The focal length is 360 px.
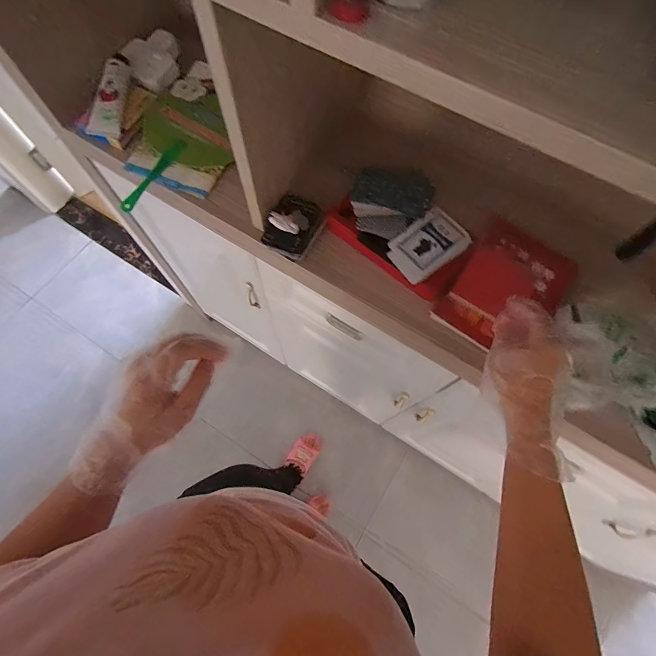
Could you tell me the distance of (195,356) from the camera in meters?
0.315

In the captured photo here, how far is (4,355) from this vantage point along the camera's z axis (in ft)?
4.620

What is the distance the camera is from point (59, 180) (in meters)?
1.727

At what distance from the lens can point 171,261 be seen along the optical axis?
1.148 meters

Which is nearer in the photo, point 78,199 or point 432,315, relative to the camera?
point 432,315

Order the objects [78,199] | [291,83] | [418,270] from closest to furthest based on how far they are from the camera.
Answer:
[291,83] < [418,270] < [78,199]

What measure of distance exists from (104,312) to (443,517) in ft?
5.026

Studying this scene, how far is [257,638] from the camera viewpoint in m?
0.197

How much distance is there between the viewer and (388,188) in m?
0.489

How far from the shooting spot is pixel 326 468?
1.364 metres

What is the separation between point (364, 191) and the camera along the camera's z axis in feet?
1.599

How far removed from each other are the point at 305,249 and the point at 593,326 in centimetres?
40.1

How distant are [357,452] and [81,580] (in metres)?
1.229

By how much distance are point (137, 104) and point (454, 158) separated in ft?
1.755

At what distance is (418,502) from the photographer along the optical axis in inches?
47.08

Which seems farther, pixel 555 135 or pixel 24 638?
pixel 555 135

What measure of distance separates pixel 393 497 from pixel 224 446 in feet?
2.175

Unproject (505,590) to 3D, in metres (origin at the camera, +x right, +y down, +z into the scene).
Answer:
(0.154, 0.228, 0.311)

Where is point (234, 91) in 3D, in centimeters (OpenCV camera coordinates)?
(-9.4, -23.7, 36.0)

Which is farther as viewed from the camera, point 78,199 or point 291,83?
point 78,199

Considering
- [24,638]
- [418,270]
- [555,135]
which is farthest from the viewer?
[418,270]

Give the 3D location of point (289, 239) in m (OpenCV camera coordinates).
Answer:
(-0.056, -0.130, 0.526)

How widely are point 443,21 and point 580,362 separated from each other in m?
0.410
